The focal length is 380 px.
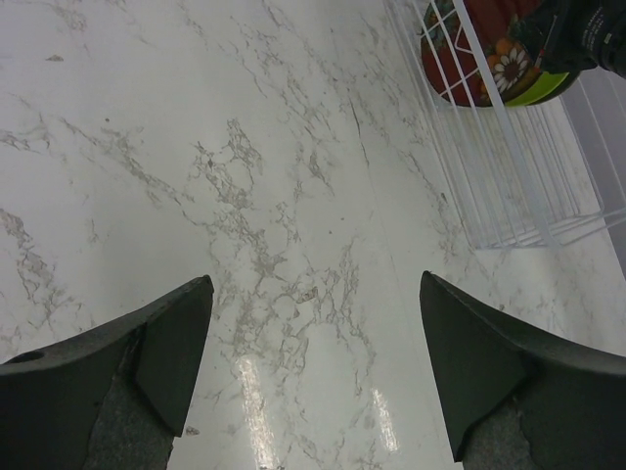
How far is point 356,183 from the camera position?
432 mm

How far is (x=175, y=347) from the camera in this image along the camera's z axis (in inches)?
4.39

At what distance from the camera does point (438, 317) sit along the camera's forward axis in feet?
0.410

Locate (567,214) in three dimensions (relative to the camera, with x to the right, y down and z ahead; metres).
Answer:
(0.419, -0.036, 0.638)

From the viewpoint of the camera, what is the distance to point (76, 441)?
6.8 cm

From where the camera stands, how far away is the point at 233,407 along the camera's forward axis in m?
0.311

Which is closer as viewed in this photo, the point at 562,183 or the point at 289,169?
the point at 289,169

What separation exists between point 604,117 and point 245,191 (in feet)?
2.435

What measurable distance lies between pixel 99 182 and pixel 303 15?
0.313m

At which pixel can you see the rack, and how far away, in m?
(509,186), 0.573 m

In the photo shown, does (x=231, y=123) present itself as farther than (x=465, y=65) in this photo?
No

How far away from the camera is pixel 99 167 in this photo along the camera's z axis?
1.007 feet

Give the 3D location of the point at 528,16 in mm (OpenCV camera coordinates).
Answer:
(216, -226, 389)

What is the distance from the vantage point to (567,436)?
63mm

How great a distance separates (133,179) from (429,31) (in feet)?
1.311

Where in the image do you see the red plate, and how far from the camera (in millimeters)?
(490, 22), 449 millimeters

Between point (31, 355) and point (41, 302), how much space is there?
0.777 ft

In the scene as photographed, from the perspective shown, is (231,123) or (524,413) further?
(231,123)

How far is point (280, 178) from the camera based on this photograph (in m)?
0.385
